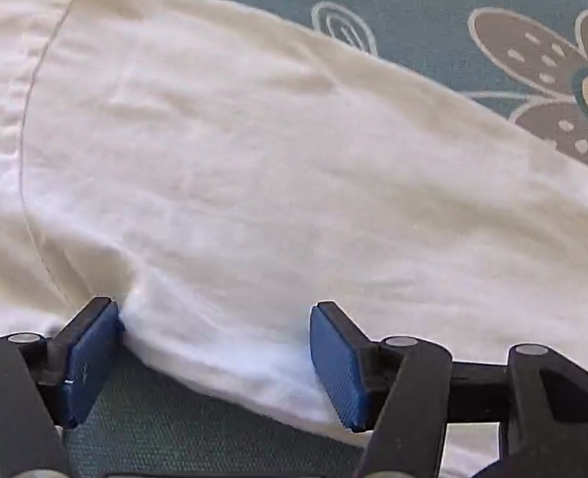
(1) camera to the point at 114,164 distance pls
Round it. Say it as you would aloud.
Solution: Eighteen centimetres.
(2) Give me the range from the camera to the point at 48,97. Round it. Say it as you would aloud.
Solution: Nineteen centimetres.
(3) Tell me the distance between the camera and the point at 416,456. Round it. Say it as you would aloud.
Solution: Seven centimetres.
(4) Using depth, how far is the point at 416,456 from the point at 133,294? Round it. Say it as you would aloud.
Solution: Ten centimetres.
